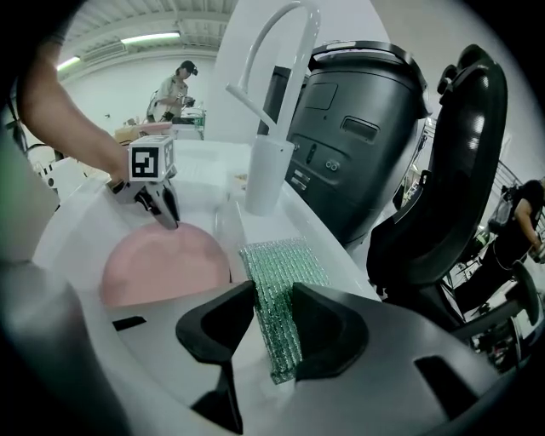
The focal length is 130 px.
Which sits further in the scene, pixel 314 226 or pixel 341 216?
pixel 341 216

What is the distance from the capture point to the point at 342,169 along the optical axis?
0.407m

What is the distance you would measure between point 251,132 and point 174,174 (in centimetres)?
45.7

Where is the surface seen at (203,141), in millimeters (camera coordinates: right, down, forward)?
(-286, -328, 447)

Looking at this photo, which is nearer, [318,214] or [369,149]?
[369,149]

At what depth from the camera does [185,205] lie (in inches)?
13.78

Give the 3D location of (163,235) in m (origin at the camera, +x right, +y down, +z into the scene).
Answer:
(-0.260, 0.035, 0.256)

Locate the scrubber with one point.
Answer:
[280,260]

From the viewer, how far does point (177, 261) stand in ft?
0.809

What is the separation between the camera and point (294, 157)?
0.585 metres

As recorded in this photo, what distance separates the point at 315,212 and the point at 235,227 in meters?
0.414

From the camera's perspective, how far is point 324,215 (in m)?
0.513

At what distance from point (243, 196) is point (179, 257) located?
0.205 metres

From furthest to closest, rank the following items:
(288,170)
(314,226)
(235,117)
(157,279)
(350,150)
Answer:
1. (288,170)
2. (235,117)
3. (350,150)
4. (157,279)
5. (314,226)

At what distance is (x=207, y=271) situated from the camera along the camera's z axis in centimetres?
25.0

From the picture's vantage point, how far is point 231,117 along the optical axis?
1.513ft

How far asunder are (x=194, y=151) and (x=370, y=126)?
621 mm

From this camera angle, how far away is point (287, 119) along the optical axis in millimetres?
124
